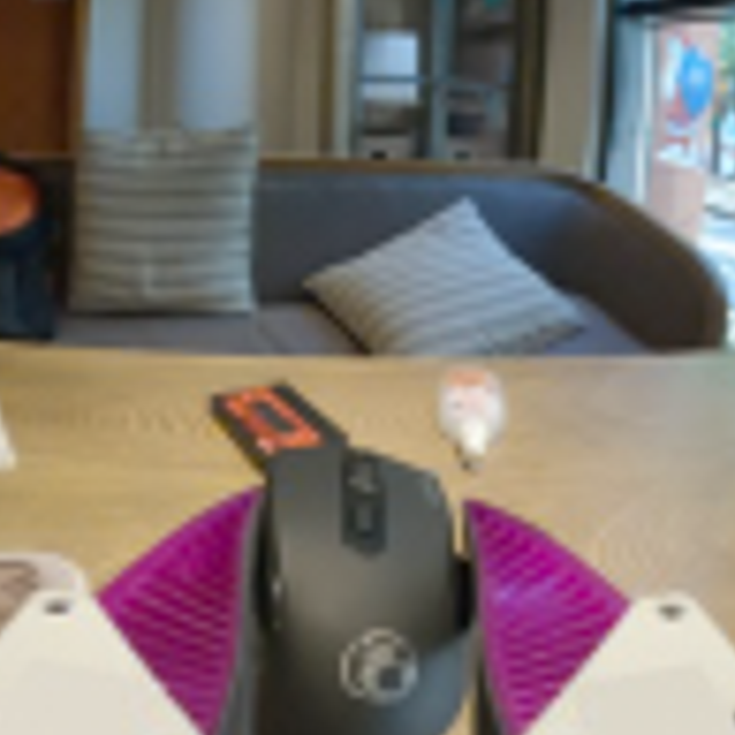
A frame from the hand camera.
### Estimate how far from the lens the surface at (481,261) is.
1.45 m

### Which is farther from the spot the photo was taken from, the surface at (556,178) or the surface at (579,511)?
the surface at (556,178)

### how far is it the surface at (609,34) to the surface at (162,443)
2.14 m

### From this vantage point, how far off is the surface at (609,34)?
1.99 m

